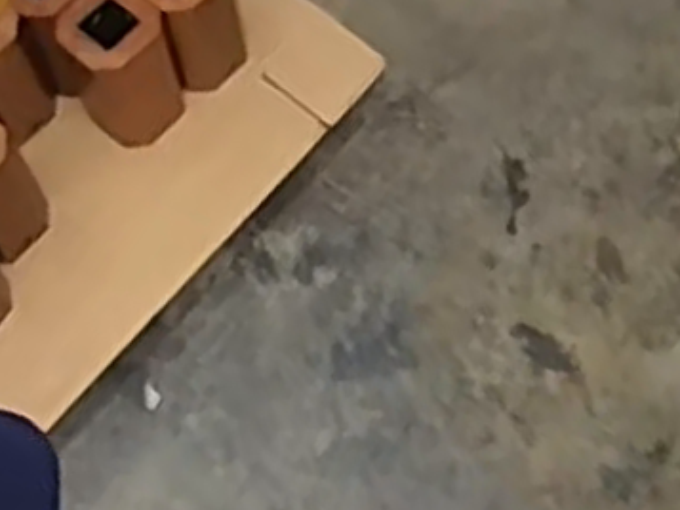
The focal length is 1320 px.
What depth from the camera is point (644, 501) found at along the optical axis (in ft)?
4.84

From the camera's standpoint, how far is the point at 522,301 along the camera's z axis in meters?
1.57

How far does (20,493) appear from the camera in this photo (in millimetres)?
425

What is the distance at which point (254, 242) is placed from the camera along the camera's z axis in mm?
1631

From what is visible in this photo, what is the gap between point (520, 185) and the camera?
163.1cm

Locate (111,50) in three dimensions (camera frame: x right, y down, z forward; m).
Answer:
(-0.246, -0.220, 1.418)

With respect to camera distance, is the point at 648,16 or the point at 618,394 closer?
the point at 618,394

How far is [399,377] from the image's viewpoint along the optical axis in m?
1.55

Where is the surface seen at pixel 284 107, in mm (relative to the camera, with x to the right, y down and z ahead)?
(-65, -175, 1564)

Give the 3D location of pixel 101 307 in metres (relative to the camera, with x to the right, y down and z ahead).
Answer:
(-0.270, 0.059, 1.502)

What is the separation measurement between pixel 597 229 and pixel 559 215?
0.160 ft

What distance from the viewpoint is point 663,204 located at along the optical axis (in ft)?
5.31

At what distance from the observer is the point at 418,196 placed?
1.63 metres

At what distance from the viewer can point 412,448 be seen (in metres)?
1.50

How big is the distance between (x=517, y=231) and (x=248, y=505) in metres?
0.46

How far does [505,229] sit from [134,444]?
0.51 m

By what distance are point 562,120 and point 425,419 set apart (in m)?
0.43

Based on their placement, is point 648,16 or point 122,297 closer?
point 122,297

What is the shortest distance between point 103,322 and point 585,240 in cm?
58.4

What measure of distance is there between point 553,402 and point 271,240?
396 mm

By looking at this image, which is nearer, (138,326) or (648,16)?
(138,326)
